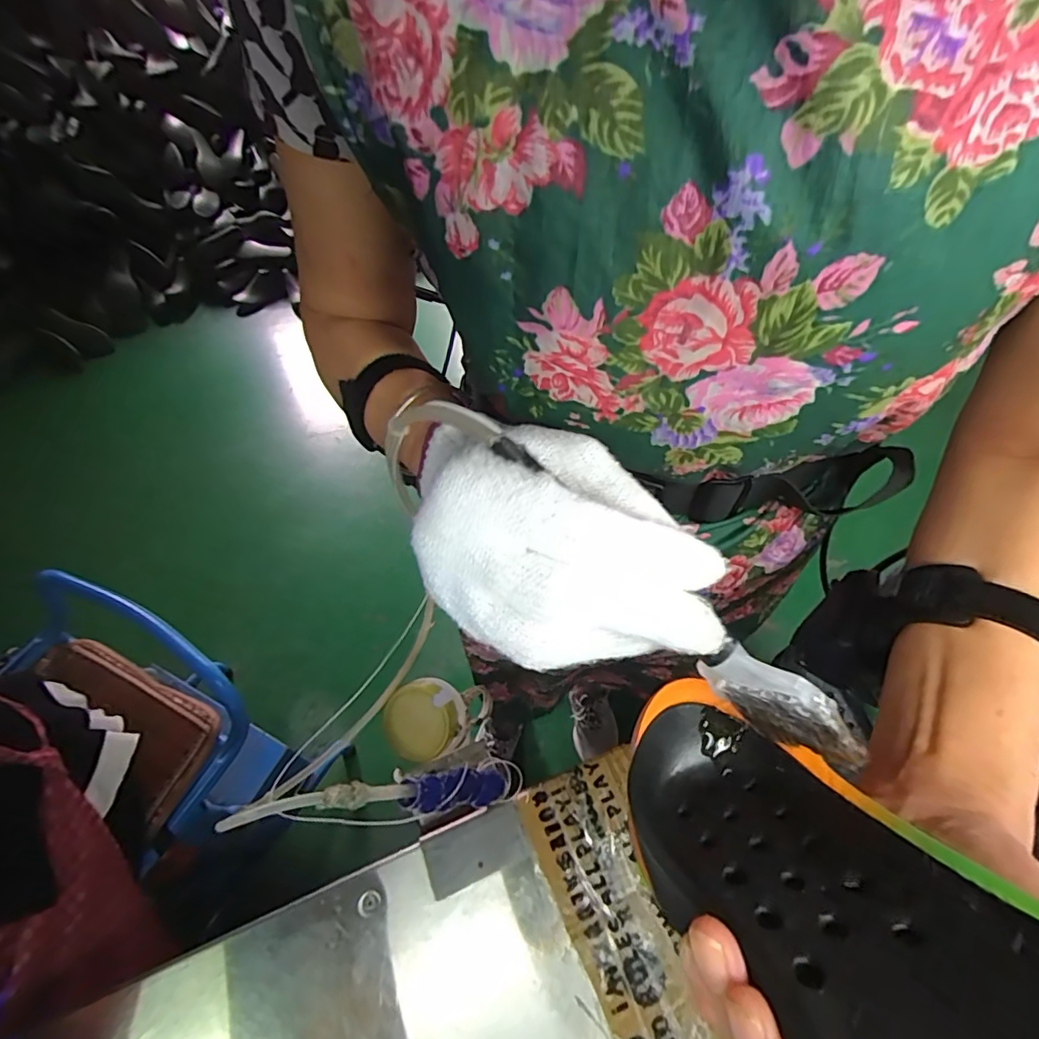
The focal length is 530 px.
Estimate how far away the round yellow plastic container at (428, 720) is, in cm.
52.9
